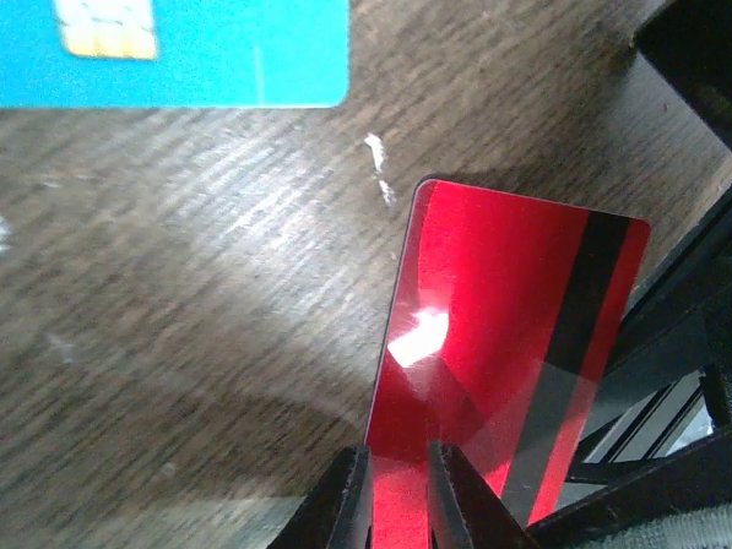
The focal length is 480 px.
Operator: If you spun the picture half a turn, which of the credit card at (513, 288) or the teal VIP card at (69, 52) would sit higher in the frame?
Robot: the credit card
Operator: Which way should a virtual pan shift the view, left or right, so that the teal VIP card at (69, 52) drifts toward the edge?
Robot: right
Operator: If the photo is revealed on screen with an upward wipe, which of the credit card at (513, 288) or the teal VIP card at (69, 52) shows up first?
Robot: the credit card
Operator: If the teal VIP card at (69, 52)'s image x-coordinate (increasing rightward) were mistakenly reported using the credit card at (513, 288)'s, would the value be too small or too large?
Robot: too large
